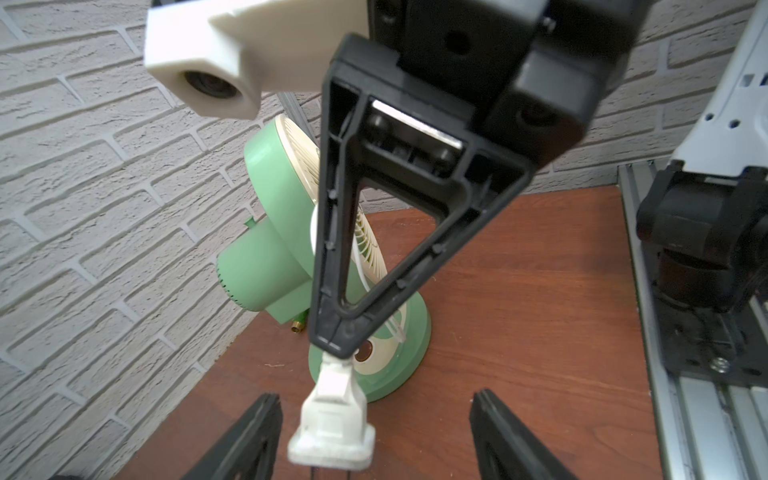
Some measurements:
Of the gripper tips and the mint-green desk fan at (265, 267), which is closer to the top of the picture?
the mint-green desk fan at (265, 267)

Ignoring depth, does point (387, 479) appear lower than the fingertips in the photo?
yes

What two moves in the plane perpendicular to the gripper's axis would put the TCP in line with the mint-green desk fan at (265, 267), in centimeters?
13.0 centimeters left and 7.3 centimeters down

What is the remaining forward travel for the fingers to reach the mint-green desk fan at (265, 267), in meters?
0.202 meters

